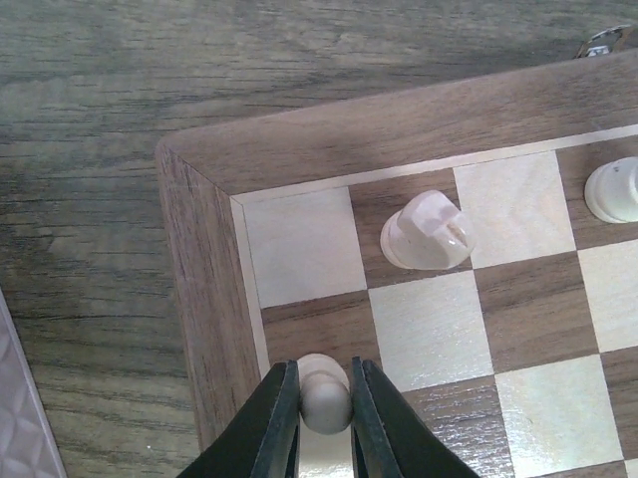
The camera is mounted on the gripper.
[request] how far left right up down to get on the cream knight
Answer in cm. Reply in plain English.
[reply] Correction is 1.9 cm to the right and 4.2 cm up.
[request] How long is a straight line from the fingertips to the cream pawn? Answer in cm. Reply in plain English.
[reply] Roughly 0.9 cm.
